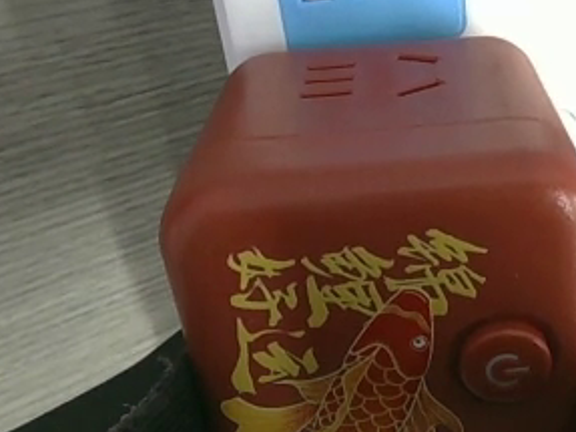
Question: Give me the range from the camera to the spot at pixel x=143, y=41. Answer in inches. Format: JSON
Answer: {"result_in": 7.9}

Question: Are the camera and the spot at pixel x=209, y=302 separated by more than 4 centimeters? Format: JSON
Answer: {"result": true}

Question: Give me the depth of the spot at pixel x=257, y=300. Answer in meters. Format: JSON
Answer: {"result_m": 0.102}

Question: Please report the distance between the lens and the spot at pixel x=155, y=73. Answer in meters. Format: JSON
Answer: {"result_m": 0.204}

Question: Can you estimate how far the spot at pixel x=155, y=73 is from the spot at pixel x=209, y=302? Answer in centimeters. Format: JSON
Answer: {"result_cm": 11.3}

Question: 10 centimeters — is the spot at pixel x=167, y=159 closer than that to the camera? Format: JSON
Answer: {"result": false}

